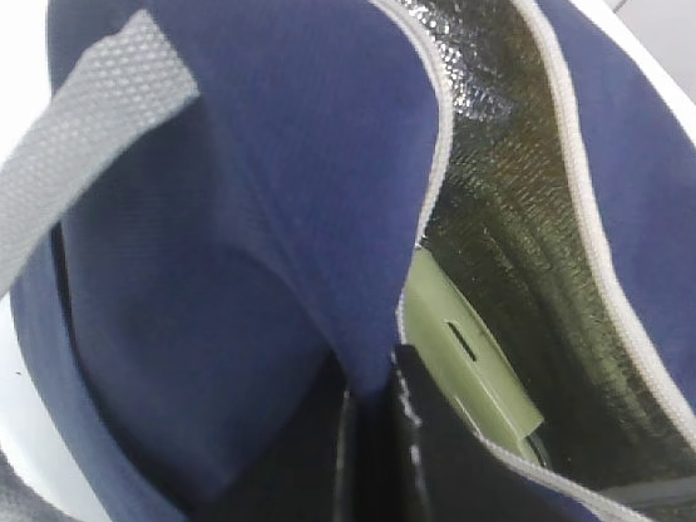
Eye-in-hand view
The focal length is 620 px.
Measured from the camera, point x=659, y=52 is 66.5 cm away.
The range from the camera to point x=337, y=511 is 7.4 cm.
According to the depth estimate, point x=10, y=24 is 37.3 cm from the camera.
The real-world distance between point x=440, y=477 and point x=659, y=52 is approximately 71.8 cm.
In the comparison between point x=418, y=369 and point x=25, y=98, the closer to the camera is point x=418, y=369.
